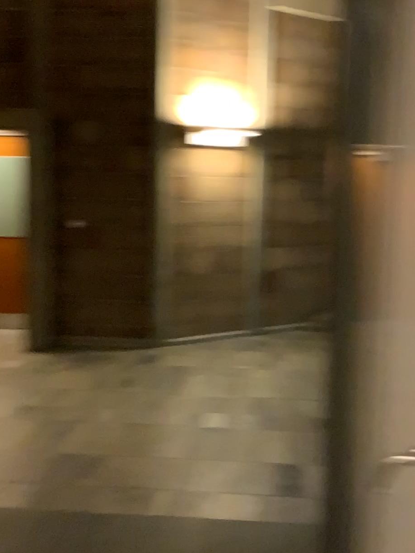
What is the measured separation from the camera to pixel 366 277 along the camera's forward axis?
1.95 m

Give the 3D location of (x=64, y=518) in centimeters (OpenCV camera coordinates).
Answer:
(-66, 111, 334)

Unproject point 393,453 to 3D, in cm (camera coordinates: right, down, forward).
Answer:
(49, 47, 192)

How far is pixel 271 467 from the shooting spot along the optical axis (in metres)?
3.98

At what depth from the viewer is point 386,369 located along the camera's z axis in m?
1.94

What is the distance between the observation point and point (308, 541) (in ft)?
10.2

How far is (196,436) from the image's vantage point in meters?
4.49

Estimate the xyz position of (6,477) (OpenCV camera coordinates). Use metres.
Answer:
(-1.06, 1.07, 3.85)

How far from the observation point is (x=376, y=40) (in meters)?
1.85

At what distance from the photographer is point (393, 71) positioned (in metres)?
1.87

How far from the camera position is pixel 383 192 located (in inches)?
75.5

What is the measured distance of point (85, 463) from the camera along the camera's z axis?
13.3 feet
